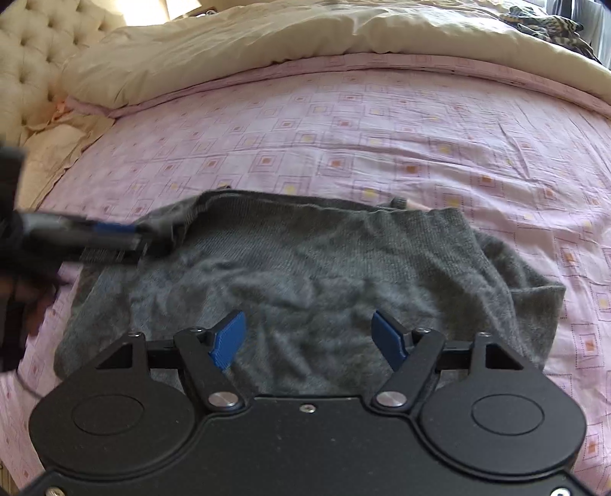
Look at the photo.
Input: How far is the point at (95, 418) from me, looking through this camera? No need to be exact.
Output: The camera is 40 millimeters from the point at (95, 418).
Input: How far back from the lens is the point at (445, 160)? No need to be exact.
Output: Looks like 264 millimeters.
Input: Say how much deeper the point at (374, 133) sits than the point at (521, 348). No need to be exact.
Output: Looks like 166 millimeters.
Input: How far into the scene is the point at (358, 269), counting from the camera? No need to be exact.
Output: Estimated at 204 millimeters.
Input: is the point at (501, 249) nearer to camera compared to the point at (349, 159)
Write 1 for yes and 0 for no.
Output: 1
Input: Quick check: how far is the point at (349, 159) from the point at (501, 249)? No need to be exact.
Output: Around 175 millimeters.
